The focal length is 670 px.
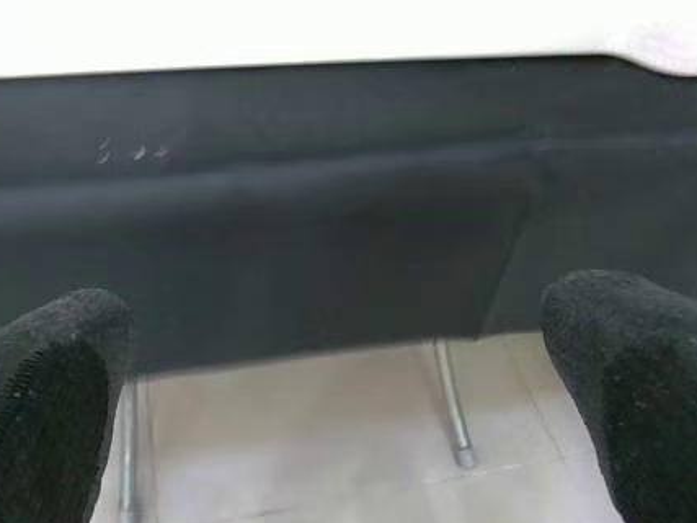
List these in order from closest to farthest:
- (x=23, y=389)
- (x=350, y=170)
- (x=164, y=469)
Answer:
(x=23, y=389) → (x=350, y=170) → (x=164, y=469)

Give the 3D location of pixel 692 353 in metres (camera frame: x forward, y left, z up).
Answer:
(0.075, -0.037, -0.010)

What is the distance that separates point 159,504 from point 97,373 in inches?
34.32

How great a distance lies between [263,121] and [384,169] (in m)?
0.05

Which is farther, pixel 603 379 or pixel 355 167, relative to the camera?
pixel 355 167

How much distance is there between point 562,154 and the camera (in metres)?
0.27

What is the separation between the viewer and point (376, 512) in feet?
3.02

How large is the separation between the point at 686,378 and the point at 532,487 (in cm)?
99.1

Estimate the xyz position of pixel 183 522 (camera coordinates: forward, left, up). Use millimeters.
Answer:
(863, 214, -337)

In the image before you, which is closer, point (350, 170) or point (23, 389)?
point (23, 389)

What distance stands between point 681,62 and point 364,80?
15.5 cm

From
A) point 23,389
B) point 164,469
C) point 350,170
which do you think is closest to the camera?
point 23,389

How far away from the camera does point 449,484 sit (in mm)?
969

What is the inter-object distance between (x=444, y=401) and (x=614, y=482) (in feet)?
3.27

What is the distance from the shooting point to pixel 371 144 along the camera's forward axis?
253 millimetres

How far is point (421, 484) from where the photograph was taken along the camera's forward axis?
96.1 cm

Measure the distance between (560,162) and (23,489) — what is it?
9.61 inches

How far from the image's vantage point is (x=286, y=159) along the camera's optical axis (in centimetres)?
24.3

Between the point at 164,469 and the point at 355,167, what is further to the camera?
the point at 164,469

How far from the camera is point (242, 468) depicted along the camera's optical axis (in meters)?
0.93

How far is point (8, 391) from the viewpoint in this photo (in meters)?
0.07

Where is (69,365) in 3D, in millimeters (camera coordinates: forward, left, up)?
(76, 33, -12)

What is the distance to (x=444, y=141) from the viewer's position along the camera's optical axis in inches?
10.29
